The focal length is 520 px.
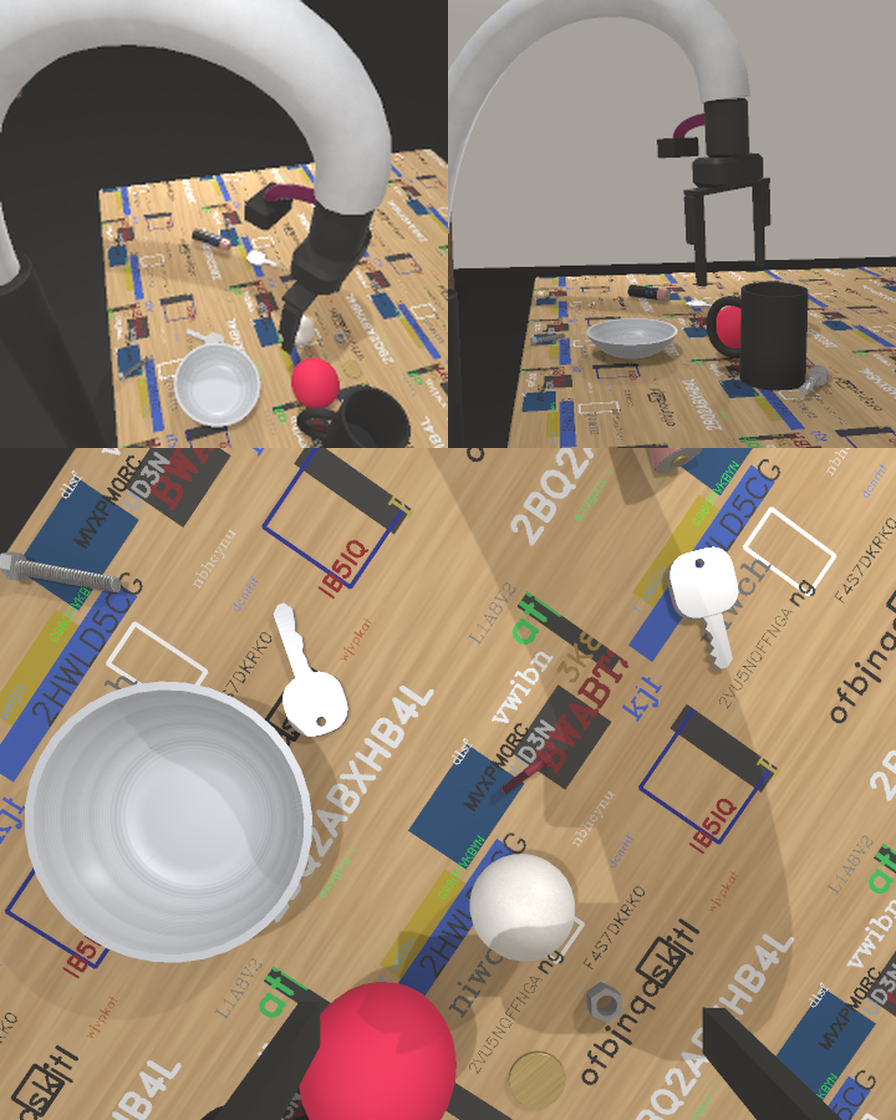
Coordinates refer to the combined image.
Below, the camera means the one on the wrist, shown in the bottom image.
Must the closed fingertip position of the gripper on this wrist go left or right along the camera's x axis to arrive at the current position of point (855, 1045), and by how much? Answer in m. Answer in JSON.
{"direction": "right", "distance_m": 0.162}

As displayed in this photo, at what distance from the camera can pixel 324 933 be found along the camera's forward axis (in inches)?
8.50

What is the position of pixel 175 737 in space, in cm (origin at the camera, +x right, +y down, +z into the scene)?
(-10.7, -1.8, 20.4)

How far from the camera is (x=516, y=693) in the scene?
215 mm

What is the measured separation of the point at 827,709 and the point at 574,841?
12.2 cm

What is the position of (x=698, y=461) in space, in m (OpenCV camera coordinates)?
(0.104, -0.133, 0.214)

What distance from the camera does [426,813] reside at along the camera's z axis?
0.215 metres

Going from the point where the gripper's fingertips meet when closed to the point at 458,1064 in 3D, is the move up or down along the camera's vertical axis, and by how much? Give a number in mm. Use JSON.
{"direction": "down", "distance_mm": 55}

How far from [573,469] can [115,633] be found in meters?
0.197

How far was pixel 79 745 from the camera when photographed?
19.1 cm

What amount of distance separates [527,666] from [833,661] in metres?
0.131

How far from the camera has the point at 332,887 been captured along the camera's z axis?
0.215 m

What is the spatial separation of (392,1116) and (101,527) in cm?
24.3

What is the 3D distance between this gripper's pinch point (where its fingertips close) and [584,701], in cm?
13.2

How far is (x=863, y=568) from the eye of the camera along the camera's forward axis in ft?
0.716

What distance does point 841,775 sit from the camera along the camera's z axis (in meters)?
0.221

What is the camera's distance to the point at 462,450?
0.689 ft

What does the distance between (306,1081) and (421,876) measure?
0.083 m

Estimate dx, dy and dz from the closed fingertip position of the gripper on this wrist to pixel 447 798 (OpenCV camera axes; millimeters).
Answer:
(-16, -59, 76)

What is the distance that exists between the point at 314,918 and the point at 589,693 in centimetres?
14.8

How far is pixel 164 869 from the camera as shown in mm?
208

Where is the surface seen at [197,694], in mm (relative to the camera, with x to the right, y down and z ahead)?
(-90, -32, 186)
